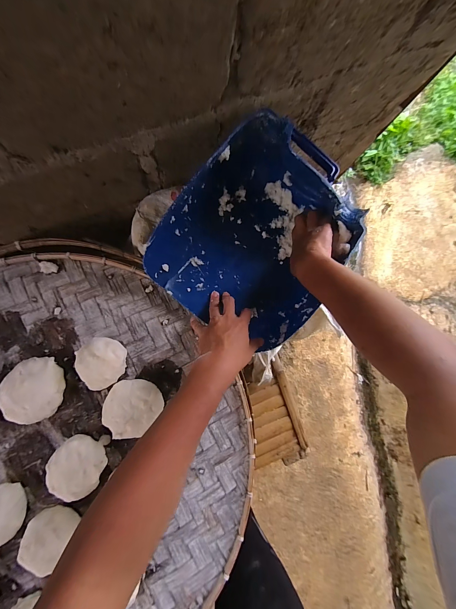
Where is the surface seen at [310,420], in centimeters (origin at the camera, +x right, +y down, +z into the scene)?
(36.9, 51.9, 111.8)

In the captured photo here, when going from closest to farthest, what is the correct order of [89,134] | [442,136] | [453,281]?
[89,134] < [453,281] < [442,136]

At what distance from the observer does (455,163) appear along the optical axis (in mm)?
1351

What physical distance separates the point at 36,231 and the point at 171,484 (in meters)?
0.498

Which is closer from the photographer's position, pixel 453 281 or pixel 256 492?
pixel 256 492

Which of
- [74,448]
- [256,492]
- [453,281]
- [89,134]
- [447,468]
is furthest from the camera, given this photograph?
[453,281]

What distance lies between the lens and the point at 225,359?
1.145ft

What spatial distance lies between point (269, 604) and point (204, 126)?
2.644 ft

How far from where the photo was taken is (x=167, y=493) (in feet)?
0.878

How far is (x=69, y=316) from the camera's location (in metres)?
0.475

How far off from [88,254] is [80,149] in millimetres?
200

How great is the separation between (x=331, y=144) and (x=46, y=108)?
0.614 meters

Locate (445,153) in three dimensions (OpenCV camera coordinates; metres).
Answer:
(1.194, -0.830, 1.365)

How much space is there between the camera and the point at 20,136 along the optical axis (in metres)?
0.301

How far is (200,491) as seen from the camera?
1.436 ft

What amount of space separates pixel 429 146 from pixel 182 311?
66.94 inches

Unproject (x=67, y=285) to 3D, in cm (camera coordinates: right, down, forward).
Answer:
(-31.4, -3.7, 48.6)

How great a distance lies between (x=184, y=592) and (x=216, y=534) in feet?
0.299

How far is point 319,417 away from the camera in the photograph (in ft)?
3.705

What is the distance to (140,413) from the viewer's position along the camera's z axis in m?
0.418

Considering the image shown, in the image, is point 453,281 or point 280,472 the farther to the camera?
point 453,281

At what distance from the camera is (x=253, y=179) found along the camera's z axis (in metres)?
0.517

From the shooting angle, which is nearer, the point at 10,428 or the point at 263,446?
the point at 10,428
